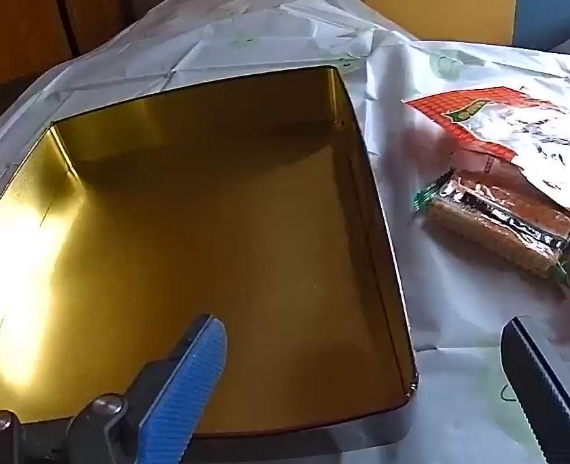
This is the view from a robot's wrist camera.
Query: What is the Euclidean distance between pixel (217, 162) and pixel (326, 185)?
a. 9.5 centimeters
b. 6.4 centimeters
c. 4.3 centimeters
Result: a. 9.5 centimeters
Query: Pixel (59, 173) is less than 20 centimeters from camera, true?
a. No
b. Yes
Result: a. No
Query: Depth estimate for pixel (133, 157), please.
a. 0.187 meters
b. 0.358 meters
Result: b. 0.358 meters
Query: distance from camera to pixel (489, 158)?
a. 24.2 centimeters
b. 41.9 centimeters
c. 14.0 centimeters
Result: a. 24.2 centimeters
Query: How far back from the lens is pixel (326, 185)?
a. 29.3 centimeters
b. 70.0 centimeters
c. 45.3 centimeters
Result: a. 29.3 centimeters
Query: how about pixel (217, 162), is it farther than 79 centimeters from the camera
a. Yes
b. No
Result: b. No
